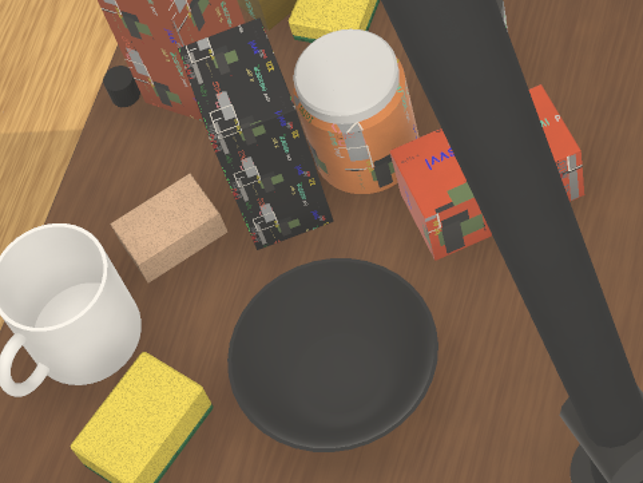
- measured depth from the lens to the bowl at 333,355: 127 centimeters
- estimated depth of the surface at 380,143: 128 centimeters
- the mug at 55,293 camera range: 134 centimeters
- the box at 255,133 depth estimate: 120 centimeters
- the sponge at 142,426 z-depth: 123 centimeters
